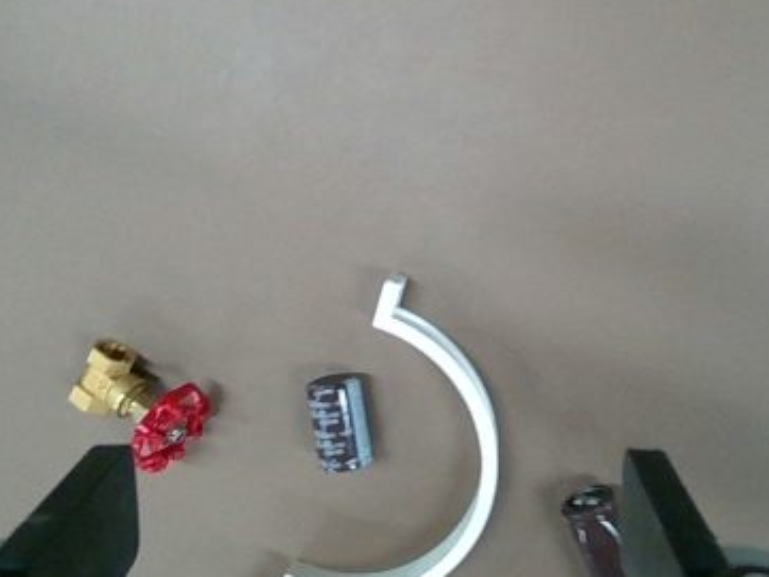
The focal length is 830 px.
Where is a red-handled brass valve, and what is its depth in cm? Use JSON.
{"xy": [171, 418], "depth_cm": 43.3}
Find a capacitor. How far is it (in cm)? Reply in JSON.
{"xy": [335, 397], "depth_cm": 43.5}
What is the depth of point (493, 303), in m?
0.449
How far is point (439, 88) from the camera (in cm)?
44.8
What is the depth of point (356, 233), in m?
0.455
